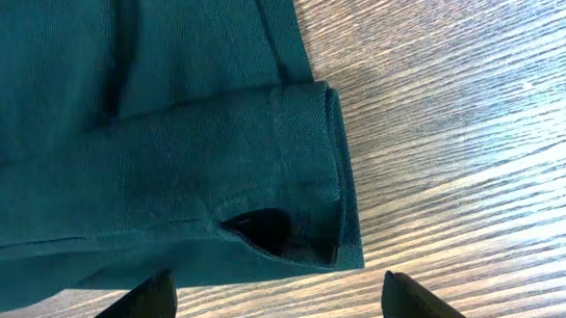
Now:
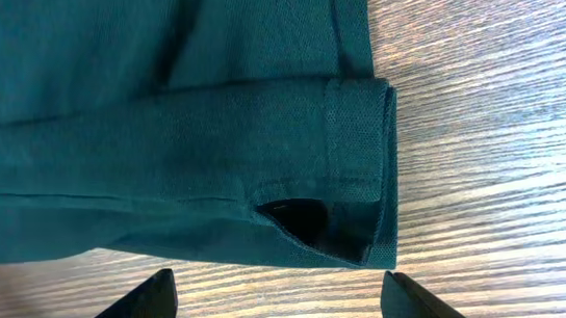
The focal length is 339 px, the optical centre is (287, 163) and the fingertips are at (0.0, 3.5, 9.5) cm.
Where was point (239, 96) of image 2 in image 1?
[188, 116]
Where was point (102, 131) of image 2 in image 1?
[57, 170]
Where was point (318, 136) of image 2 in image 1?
[270, 144]
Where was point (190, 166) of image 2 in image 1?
[150, 192]
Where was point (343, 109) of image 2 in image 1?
[288, 114]
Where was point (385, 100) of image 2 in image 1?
[326, 99]
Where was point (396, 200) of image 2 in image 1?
[355, 200]
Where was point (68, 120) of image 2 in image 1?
[21, 163]
